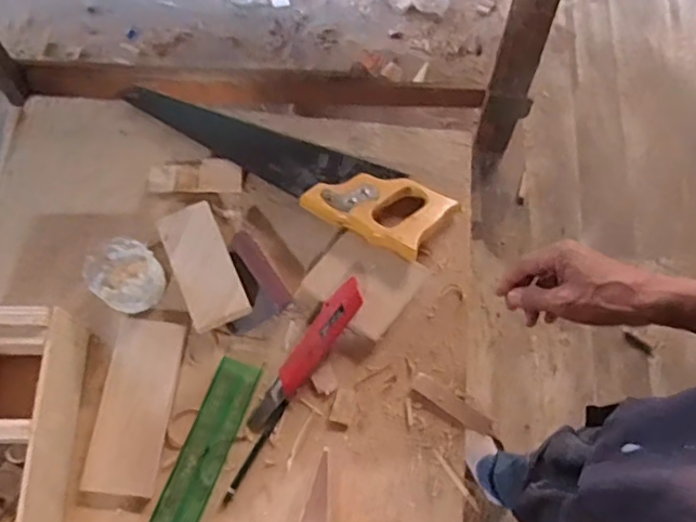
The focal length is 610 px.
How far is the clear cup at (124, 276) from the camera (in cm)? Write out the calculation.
Edge pixels: (83, 276), (166, 276)
True size ≈ 8.2 cm
Apparent size = 166 - 83 = 83 px
Depth = focal length * true size / apparent size = 610 * 8.2 / 83 = 60.3 cm
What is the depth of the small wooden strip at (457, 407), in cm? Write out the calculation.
Edge pixels: (412, 378), (491, 434)
True size ≈ 9.7 cm
Apparent size = sqrt((491 - 412)^2 + (434 - 378)^2) = 97 px
Depth = focal length * true size / apparent size = 610 * 9.7 / 97 = 61.0 cm
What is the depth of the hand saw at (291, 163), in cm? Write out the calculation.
Edge pixels: (132, 90), (434, 233)
True size ≈ 37.2 cm
Apparent size = sqrt((434 - 132)^2 + (233 - 90)^2) = 334 px
Depth = focal length * true size / apparent size = 610 * 37.2 / 334 = 67.9 cm
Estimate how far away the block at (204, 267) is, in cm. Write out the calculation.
Edge pixels: (180, 209), (225, 325)
True size ≈ 12.8 cm
Apparent size = sqrt((225 - 180)^2 + (325 - 209)^2) = 124 px
Depth = focal length * true size / apparent size = 610 * 12.8 / 124 = 63.0 cm
